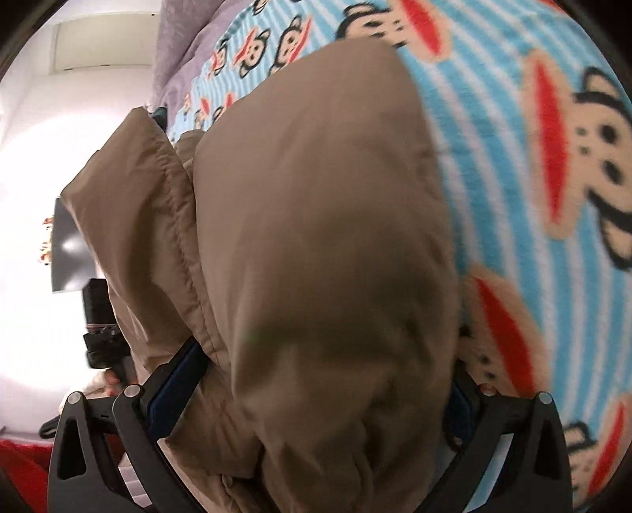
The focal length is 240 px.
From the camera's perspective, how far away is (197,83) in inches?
12.07

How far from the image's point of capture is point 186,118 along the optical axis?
357mm

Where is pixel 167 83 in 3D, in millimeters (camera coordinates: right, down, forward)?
(-461, -594, 505)

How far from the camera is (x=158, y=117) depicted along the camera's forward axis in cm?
53.3

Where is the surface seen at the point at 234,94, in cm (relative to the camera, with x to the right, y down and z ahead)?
(-8.7, -19.8, 21.4)

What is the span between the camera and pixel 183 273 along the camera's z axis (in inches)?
3.92

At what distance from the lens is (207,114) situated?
275mm

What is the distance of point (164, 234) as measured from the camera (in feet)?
0.324

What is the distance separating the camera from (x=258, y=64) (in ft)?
0.585

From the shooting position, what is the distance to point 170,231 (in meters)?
0.098
